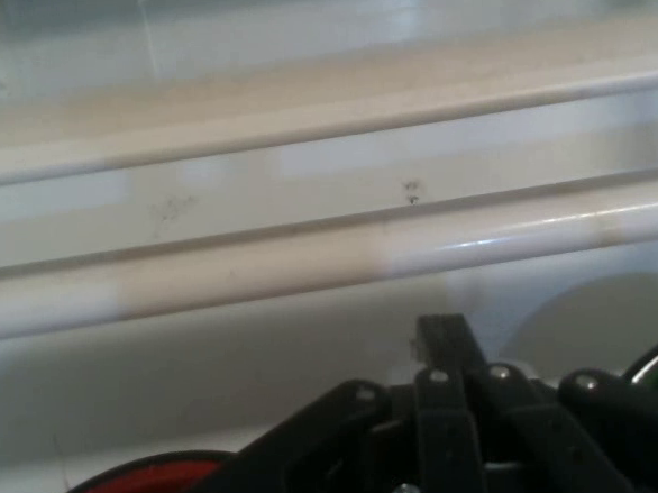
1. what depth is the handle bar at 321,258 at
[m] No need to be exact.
It's roughly 0.19 m from the lens.
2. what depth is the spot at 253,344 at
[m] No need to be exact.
It's roughly 0.30 m from the lens.
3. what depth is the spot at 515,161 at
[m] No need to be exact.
It's roughly 0.33 m from the lens.
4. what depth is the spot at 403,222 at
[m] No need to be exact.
It's roughly 0.20 m from the lens.
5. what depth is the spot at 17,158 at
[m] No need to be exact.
It's roughly 0.17 m from the lens.
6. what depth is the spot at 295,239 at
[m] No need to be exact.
It's roughly 0.19 m from the lens.
